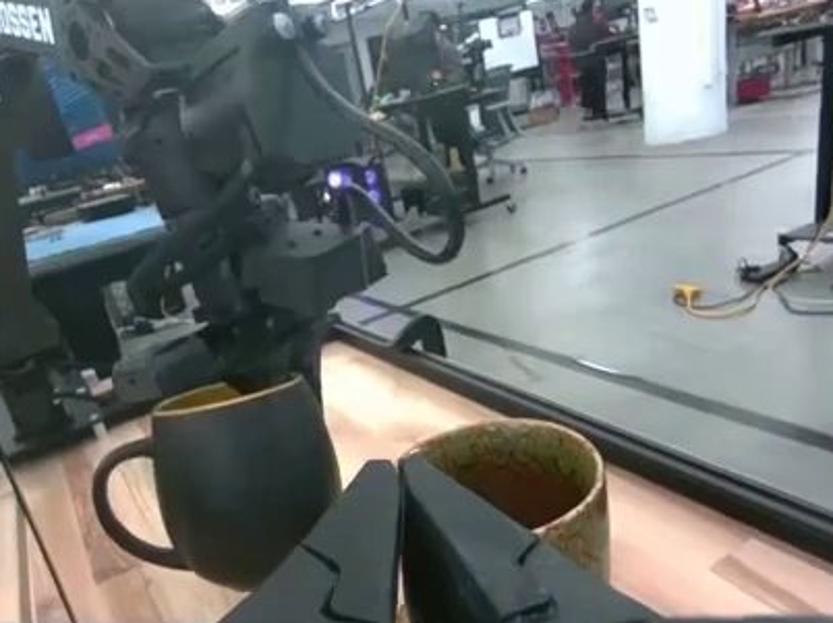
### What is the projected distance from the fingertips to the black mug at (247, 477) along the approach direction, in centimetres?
about 19.9cm

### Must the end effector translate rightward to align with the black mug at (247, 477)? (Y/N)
N

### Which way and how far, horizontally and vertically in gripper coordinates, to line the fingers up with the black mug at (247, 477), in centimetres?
5.2cm left / 11.2cm down

